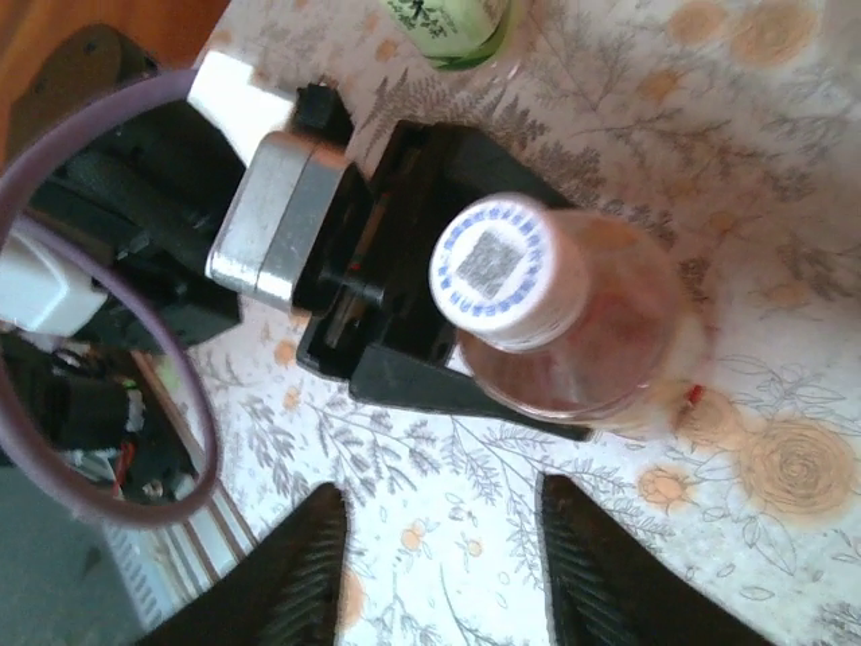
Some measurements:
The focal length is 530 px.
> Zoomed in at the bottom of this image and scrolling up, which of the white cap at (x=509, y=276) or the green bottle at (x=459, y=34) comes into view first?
The white cap
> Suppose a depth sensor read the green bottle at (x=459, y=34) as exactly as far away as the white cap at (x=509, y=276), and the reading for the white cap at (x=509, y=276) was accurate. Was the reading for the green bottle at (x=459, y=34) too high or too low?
Too low
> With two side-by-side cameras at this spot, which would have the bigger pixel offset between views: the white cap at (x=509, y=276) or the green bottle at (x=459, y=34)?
The white cap
